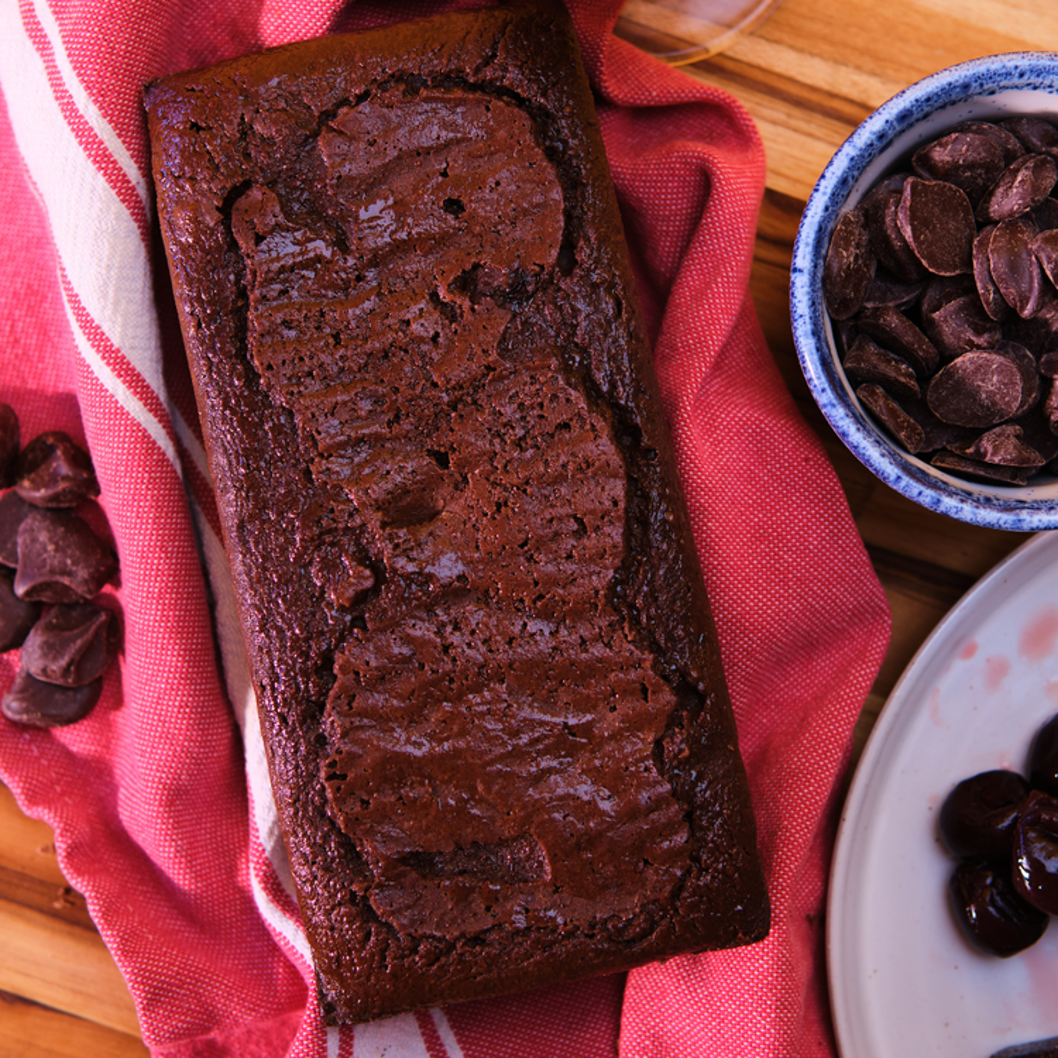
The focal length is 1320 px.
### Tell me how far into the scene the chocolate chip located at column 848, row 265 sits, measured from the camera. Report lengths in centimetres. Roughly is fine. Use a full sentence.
The z-distance from the camera to the chocolate chip located at column 848, row 265 is 28 cm.

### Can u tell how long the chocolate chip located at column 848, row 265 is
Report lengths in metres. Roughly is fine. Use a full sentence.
The longest measurement of the chocolate chip located at column 848, row 265 is around 0.02 m.

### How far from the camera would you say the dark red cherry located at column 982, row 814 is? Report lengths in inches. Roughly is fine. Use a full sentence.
The range from the camera to the dark red cherry located at column 982, row 814 is 12 in.

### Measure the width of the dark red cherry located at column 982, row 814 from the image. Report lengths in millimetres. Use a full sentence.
To fit around the dark red cherry located at column 982, row 814, the fingers should spread 24 mm.

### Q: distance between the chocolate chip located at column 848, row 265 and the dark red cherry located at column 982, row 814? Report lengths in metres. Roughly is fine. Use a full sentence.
Measured in 3D, the distance from the chocolate chip located at column 848, row 265 to the dark red cherry located at column 982, row 814 is 0.13 m.

